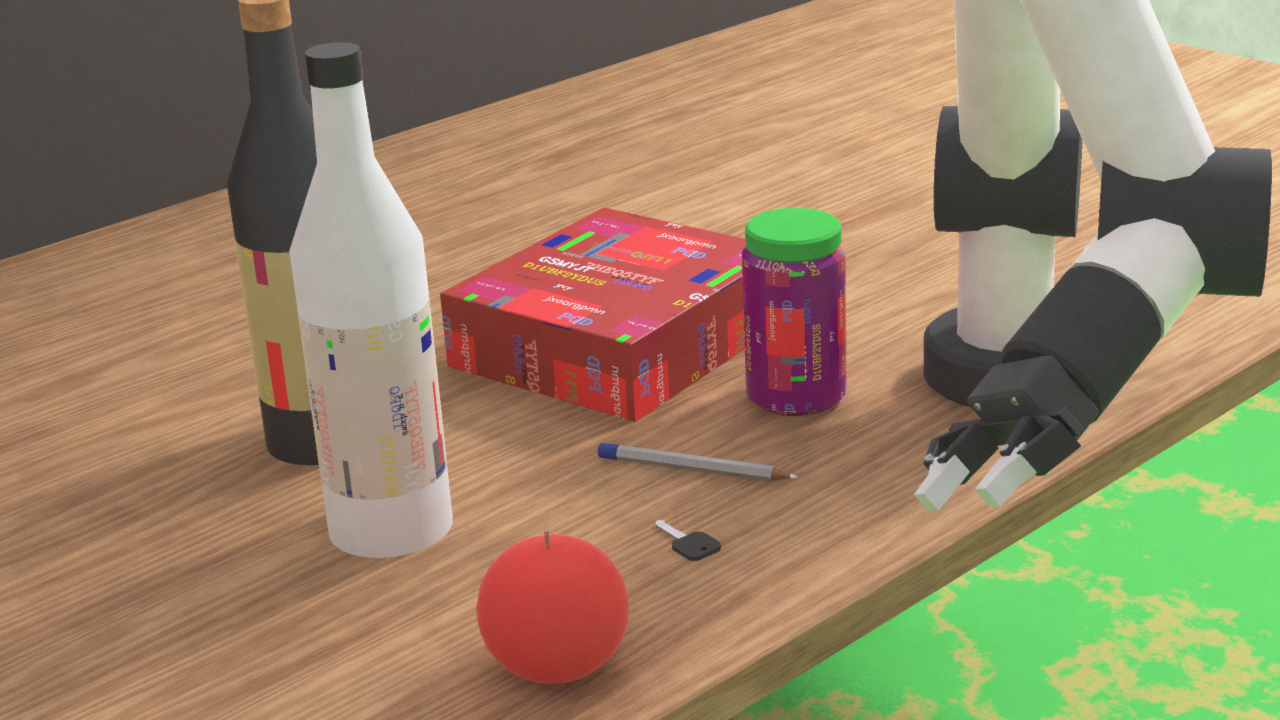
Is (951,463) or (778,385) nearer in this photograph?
(951,463)

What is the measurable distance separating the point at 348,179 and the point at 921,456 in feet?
1.344

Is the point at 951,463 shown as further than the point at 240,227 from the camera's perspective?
No

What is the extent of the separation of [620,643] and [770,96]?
95.5 cm

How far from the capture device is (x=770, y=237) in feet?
4.135

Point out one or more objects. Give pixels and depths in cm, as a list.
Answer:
- jar [794, 311]: 126.9 cm
- pencil [692, 462]: 124.3 cm

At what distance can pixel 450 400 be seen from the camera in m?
1.357

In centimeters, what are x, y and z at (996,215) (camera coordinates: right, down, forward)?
(22.8, -9.2, 125.5)

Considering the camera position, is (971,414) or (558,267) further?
(558,267)

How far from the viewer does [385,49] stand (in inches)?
72.61

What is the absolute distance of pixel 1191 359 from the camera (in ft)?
4.444

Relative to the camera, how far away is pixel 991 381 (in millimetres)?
1051

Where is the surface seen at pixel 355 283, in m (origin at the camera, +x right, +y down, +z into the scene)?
(-0.159, -0.043, 1.095)

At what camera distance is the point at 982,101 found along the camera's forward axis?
1.197m

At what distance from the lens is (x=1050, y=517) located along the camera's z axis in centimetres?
122.3

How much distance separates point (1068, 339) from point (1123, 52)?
0.161m

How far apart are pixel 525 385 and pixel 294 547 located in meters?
0.238

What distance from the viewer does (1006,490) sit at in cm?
99.1
